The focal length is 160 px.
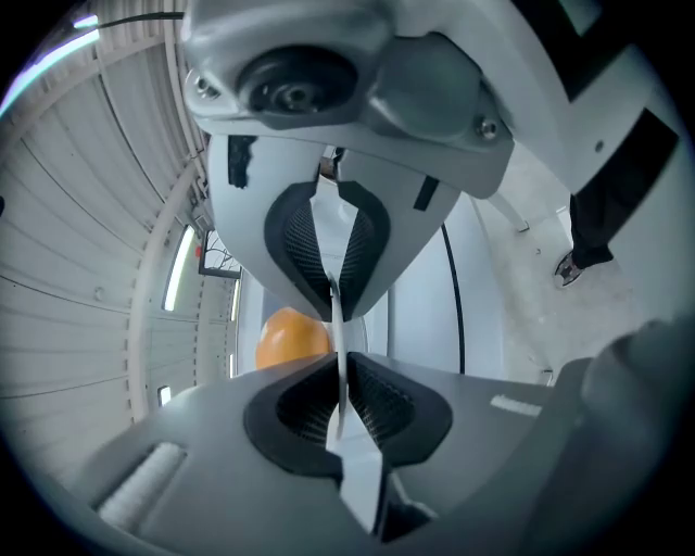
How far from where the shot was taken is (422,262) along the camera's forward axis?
0.27 m

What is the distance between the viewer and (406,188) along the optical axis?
0.07 meters

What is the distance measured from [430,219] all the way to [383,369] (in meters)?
0.08

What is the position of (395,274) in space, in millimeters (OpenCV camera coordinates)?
(32, 0, 99)

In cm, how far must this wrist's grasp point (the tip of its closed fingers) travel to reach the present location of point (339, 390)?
3.7

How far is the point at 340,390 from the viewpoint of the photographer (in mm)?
75

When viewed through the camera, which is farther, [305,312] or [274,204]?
[305,312]

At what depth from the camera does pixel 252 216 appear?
69 mm

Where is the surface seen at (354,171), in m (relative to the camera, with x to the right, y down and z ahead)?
(0.004, -0.043, 0.061)

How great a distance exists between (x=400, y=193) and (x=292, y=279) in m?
0.07

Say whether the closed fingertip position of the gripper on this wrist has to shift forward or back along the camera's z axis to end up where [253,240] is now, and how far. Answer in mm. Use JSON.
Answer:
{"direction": "back", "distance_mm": 33}

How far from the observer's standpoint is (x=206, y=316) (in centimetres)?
274.4

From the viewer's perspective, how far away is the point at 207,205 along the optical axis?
2113 millimetres

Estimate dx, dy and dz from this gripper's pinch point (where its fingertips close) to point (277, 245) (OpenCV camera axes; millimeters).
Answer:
(-43, -68, -29)

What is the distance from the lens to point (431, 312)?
0.24 m

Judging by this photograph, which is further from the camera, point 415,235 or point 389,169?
point 415,235

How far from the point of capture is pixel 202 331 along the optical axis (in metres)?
2.52

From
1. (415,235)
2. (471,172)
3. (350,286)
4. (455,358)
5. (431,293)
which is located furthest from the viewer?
(431,293)

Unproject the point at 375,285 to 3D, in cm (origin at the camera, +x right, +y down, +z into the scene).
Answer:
(2.0, 0.7, 10.3)

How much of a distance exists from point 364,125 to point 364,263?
2.76 inches

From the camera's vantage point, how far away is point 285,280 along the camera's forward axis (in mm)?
96

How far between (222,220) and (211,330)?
409.9cm

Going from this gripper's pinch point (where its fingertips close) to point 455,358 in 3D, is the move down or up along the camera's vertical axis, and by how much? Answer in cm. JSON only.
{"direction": "down", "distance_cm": 6.2}

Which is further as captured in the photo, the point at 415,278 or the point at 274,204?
the point at 415,278

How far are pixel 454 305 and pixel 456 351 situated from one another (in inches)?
2.50

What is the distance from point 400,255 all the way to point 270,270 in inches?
2.98

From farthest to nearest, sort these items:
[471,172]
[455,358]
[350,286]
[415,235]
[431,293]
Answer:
[431,293]
[455,358]
[350,286]
[415,235]
[471,172]
